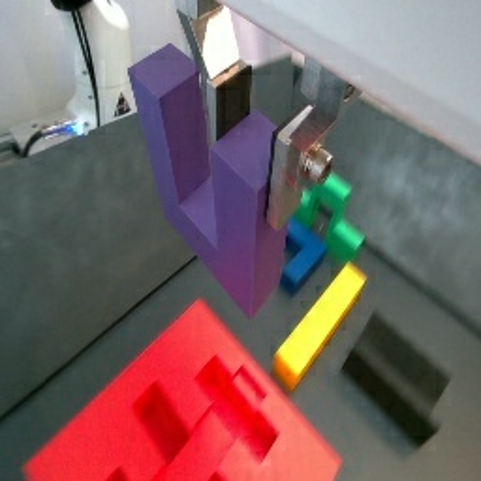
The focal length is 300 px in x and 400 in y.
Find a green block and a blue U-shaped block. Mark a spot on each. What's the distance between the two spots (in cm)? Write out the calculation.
Green block: pixel (344, 243), depth ≈ 54.7 cm
Blue U-shaped block: pixel (309, 250), depth ≈ 53.4 cm
Gap across the image ≈ 7.1 cm
Depth gap = 54.7 - 53.4 = 1.3 cm
Straight-line distance = sqrt(gap across the image^2 + depth gap^2) = sqrt(7.1^2 + 1.3^2) = 7.2 cm
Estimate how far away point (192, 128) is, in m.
0.183
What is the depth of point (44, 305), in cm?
38.0
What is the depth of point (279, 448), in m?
0.319
